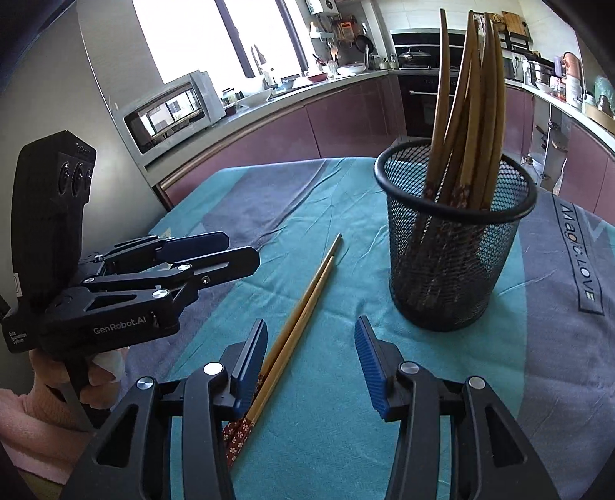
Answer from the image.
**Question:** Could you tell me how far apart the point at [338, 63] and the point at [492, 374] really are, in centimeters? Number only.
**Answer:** 235.7

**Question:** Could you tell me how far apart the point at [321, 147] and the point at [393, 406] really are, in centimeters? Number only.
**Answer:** 114.1

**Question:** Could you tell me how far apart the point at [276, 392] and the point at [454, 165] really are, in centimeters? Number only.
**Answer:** 17.2

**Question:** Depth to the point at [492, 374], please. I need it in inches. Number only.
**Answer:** 3.7

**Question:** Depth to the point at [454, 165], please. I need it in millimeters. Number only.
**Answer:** 108

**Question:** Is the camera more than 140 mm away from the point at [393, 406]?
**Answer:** no

